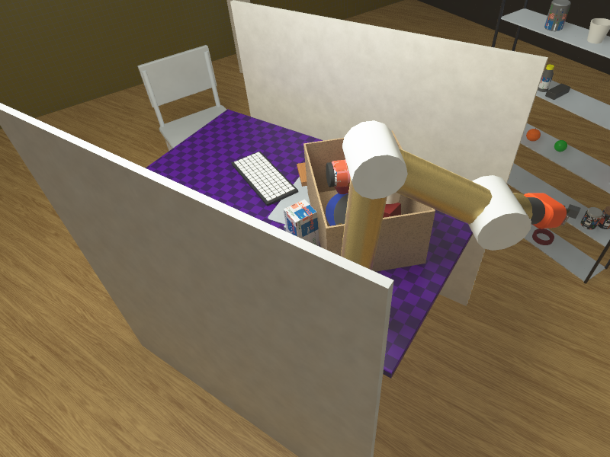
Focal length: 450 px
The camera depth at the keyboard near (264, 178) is 1.7 meters.
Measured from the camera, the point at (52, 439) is 1.9 meters away.
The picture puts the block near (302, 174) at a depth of 1.7 meters.
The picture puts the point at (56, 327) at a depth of 2.3 meters.
